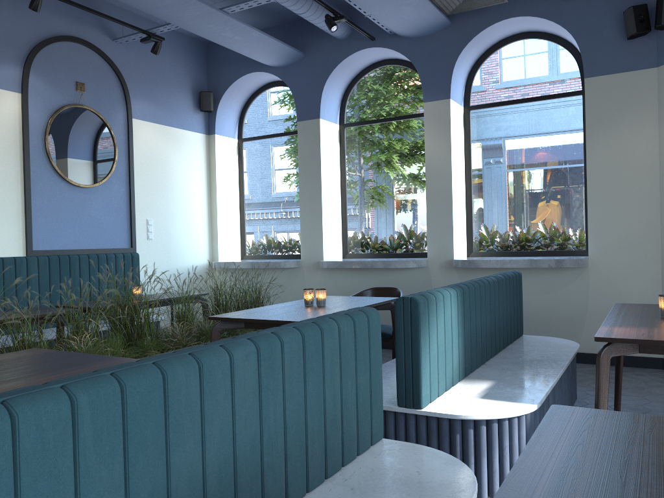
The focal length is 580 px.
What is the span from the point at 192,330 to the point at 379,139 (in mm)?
3695

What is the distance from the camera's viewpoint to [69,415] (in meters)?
1.03

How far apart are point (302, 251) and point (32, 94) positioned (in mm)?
3280

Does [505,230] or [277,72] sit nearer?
[505,230]

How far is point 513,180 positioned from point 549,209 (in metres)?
0.48

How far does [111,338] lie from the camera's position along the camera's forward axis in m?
4.01

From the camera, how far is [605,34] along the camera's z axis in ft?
17.4

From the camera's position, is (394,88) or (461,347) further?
(394,88)

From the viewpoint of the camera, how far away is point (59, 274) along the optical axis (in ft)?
18.5

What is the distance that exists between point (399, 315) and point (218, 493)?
1.38 m

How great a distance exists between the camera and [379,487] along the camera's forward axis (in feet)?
5.73

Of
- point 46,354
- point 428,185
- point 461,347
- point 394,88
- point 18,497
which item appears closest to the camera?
point 18,497

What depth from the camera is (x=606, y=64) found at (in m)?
5.29

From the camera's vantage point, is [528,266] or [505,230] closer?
[528,266]

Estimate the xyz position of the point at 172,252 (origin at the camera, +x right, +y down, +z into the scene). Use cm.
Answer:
(-195, 4, 705)

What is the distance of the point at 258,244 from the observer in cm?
791

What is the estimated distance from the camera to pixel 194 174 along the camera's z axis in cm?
741

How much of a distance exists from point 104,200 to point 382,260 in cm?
307

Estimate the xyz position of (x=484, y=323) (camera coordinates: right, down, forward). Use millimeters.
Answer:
(917, 446, 3455)

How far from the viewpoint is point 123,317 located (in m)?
3.73

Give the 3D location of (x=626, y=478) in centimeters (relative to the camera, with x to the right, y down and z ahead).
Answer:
(54, 42, 104)

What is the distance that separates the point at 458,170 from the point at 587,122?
4.51 ft

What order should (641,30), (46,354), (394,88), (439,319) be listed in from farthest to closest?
1. (394,88)
2. (641,30)
3. (439,319)
4. (46,354)
